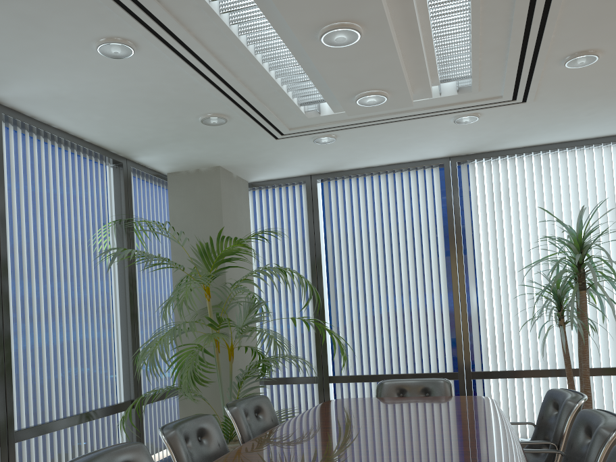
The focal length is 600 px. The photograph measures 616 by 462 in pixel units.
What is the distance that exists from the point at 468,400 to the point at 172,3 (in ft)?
10.8

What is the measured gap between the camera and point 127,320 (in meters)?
5.42

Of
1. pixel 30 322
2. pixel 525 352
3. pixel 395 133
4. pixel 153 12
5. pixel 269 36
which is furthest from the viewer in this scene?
pixel 525 352

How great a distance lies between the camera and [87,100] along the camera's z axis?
14.0 feet

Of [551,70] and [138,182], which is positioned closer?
[551,70]

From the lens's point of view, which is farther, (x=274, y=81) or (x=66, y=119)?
(x=66, y=119)

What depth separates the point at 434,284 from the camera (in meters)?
6.39

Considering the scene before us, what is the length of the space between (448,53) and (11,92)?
2.86 meters

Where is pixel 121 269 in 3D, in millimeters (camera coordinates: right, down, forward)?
(-1728, 355, 5501)

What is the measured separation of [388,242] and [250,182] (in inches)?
68.6

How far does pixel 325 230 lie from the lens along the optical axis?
6.83m

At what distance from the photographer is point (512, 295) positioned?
6164 millimetres

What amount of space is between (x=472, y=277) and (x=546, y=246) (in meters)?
0.78

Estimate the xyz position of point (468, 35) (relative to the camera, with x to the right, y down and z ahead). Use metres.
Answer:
(0.98, -1.18, 3.80)

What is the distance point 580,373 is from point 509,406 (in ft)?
3.34

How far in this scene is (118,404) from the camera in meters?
5.09

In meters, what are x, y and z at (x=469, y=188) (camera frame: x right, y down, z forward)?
(1.72, -0.45, 6.46)

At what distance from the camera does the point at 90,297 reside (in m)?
5.13

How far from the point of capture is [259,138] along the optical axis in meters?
5.37

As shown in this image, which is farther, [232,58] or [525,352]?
[525,352]

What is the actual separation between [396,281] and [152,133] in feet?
9.89

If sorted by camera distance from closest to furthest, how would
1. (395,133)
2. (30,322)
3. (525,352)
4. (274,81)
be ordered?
1. (274,81)
2. (30,322)
3. (395,133)
4. (525,352)

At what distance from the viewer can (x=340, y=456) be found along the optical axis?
2.80m
